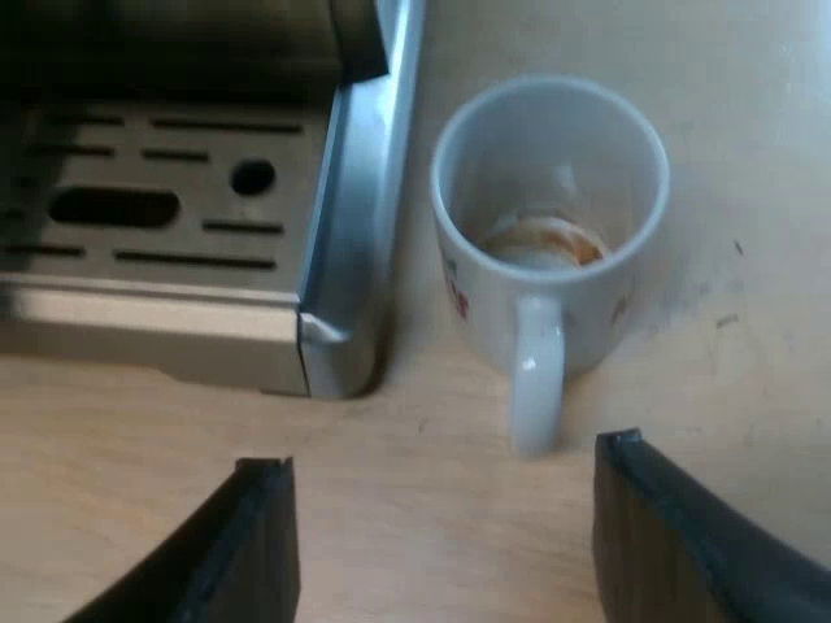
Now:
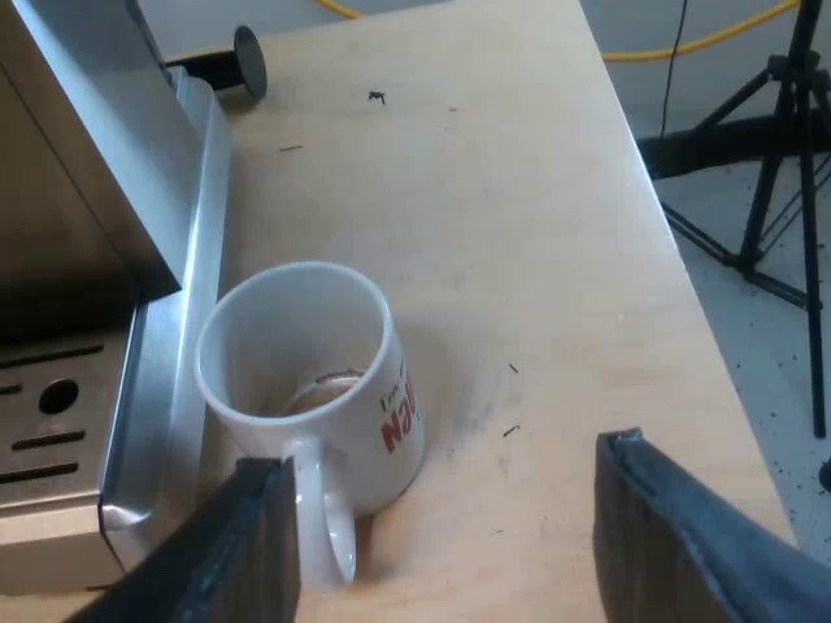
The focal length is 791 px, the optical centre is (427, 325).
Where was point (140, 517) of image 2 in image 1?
[339, 337]
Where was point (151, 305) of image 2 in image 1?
[356, 88]
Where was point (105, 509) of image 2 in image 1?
[305, 320]
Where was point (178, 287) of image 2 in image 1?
[386, 70]
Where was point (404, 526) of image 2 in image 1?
[592, 398]
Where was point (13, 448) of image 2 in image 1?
[203, 227]
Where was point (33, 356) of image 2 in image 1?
[223, 121]
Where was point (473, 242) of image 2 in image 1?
[713, 85]
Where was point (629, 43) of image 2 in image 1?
out of view
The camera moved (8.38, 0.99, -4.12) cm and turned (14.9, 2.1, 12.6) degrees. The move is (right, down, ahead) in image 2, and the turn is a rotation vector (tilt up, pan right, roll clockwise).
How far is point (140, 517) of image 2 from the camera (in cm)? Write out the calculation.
Same point in image 1: (339, 337)
Lens distortion: small
Without the rotation = (339, 337) rotated by (-14.9, -2.1, -12.6) degrees = (334, 571)
Parallax in x = 334 - 140 = 194 px
Pixels from centre = 334 - 427 = -93 px
Depth = (focal length * move right - pixels from centre * move ahead) / parallax = (791 * 8.38 - (-93) * (-4.12)) / 194 = (6628.58 - 383.16) / 194 = 6245.42 / 194 = 32.2 cm
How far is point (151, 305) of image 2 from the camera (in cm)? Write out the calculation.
Same point in image 1: (356, 88)
Lens distortion: small
Without the rotation = (356, 88) rotated by (-14.9, -2.1, -12.6) degrees = (304, 322)
Parallax in x = 304 - 151 = 153 px
Pixels from centre = 304 - 427 = -123 px
Depth = (focal length * move right - pixels from centre * move ahead) / parallax = (791 * 8.38 - (-123) * (-4.12)) / 153 = (6628.58 - 506.76) / 153 = 6121.82 / 153 = 40.0 cm
